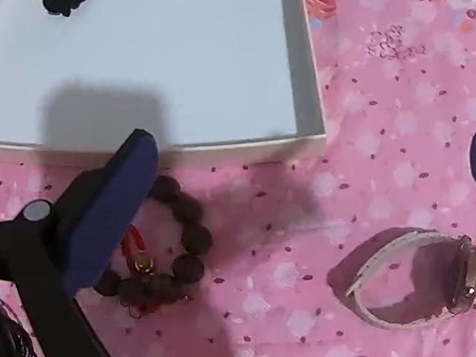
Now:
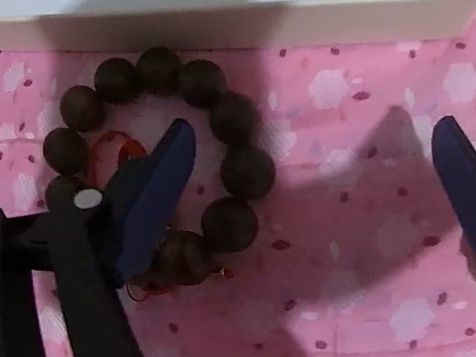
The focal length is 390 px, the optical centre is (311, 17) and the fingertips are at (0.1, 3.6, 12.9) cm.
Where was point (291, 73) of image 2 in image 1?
[219, 182]
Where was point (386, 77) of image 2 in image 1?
[276, 182]
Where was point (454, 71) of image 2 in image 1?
[319, 177]
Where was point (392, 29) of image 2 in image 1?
[277, 155]
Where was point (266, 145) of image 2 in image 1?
[206, 224]
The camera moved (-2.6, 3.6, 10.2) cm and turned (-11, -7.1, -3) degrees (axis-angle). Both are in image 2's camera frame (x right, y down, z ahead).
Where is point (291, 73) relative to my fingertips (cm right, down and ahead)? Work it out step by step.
In image 1: (219, 182)
Lens distortion: too large to triangulate
Depth ≈ 15.3 cm
Right of the camera = (x - centre x) * depth / focal length = (291 - 311) * 15.3 / 390 = -0.8 cm
Down from the camera = (y - centre y) * depth / focal length = (73 - 17) * 15.3 / 390 = 2.2 cm
Offset = (right, down, depth) - fingertips = (-0.8, 2.2, 15.3) - (0.1, 3.6, 12.9) = (-0.9, -1.4, 2.4) cm
Is that point where the fingertips would close? no
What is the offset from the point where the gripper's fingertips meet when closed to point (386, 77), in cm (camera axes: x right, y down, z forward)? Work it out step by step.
In image 1: (276, 182)
Lens distortion: too large to triangulate
Depth ≈ 15.0 cm
Right of the camera = (x - centre x) * depth / focal length = (386 - 311) * 15.0 / 390 = 2.9 cm
Down from the camera = (y - centre y) * depth / focal length = (77 - 17) * 15.0 / 390 = 2.3 cm
Offset = (right, down, depth) - fingertips = (2.9, 2.3, 15.0) - (0.1, 3.6, 12.9) = (2.8, -1.3, 2.1) cm
Is that point where the fingertips would close? no
